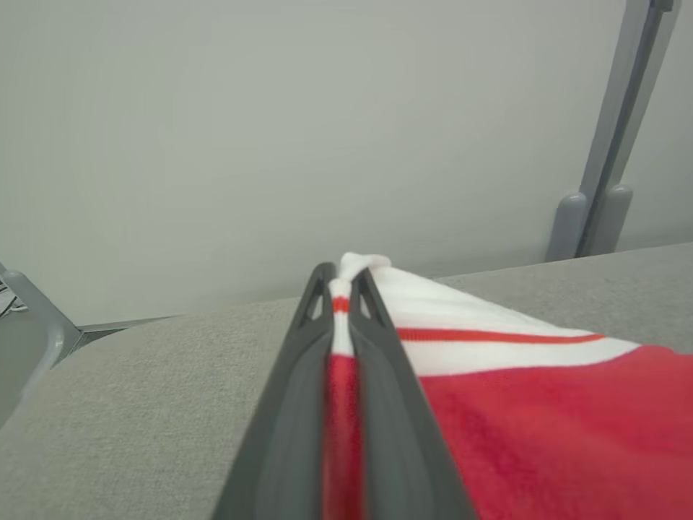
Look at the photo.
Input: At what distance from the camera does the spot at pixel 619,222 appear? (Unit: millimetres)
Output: approx. 532 millimetres
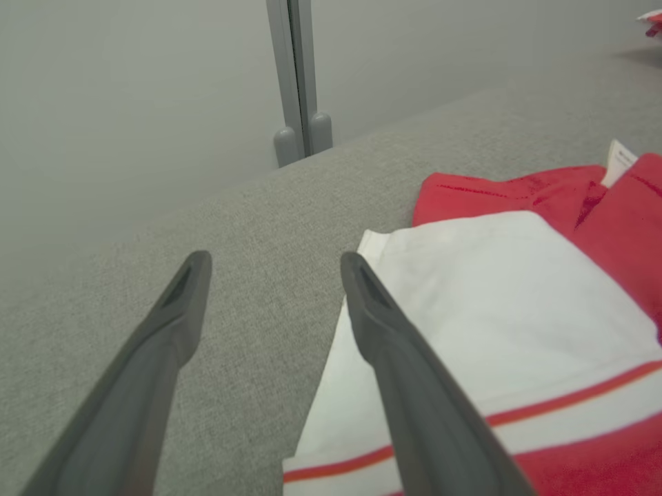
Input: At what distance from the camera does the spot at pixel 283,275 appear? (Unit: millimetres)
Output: approx. 193 millimetres
